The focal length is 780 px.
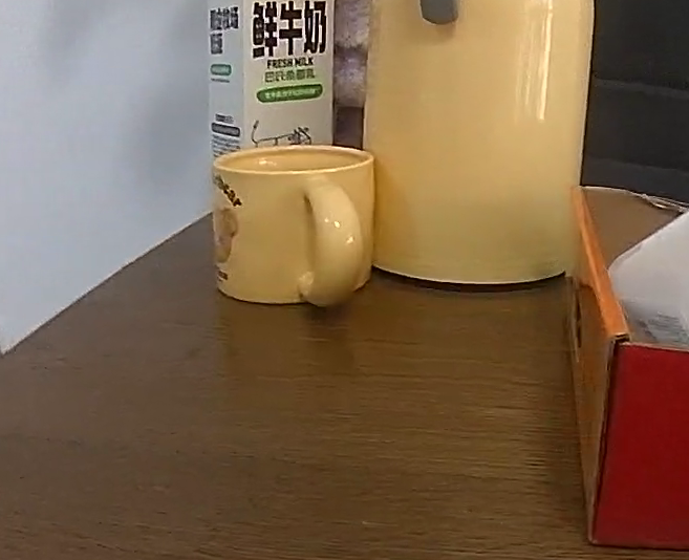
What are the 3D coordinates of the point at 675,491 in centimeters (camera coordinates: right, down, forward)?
(9.8, 6.2, 21.2)

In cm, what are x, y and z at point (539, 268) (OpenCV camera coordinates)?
(11.7, -0.8, 46.4)

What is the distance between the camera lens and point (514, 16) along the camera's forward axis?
1.380 feet

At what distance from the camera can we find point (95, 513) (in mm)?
259

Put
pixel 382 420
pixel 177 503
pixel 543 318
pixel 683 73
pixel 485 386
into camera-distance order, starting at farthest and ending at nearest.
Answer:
pixel 683 73, pixel 543 318, pixel 485 386, pixel 382 420, pixel 177 503

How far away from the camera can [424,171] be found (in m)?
0.455

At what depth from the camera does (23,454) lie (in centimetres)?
30.0

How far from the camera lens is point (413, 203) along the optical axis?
46.3 centimetres

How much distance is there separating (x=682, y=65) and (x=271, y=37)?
29.5cm

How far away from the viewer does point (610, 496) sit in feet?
0.716

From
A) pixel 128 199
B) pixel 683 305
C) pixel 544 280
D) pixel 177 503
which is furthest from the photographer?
pixel 128 199

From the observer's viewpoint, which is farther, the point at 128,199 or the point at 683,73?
the point at 128,199

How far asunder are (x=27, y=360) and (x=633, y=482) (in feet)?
1.016

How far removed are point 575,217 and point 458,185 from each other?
0.355 ft

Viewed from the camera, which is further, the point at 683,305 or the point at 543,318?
the point at 543,318

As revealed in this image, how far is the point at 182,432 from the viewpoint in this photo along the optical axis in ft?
1.018

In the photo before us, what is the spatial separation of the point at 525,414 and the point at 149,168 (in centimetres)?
57.2

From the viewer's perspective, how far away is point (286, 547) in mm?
237

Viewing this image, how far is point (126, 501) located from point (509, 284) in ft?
0.922

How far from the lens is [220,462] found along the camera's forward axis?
28.8 cm

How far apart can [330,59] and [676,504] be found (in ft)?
1.420

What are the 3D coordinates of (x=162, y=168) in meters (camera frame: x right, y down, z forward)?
(-0.187, -0.116, 0.781)

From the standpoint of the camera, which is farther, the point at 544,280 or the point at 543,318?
the point at 544,280
